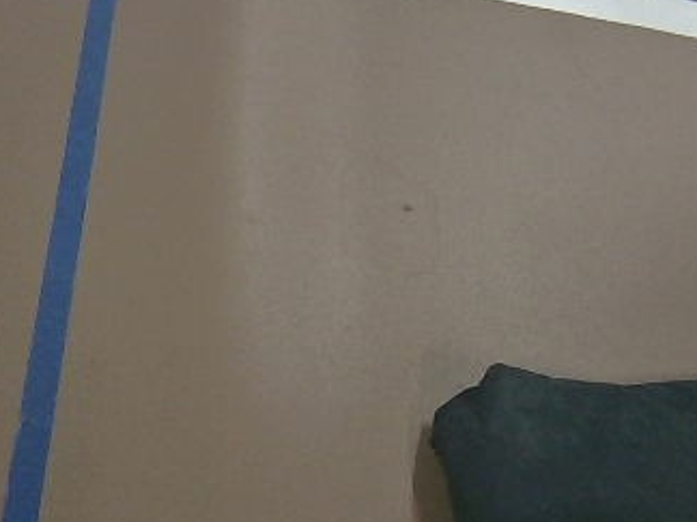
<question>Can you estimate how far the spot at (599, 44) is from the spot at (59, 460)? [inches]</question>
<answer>11.5 in</answer>
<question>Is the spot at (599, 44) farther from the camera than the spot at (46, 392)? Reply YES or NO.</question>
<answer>YES</answer>
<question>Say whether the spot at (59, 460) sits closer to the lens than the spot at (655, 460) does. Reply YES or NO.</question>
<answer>YES</answer>
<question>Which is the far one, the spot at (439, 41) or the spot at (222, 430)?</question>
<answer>the spot at (439, 41)</answer>
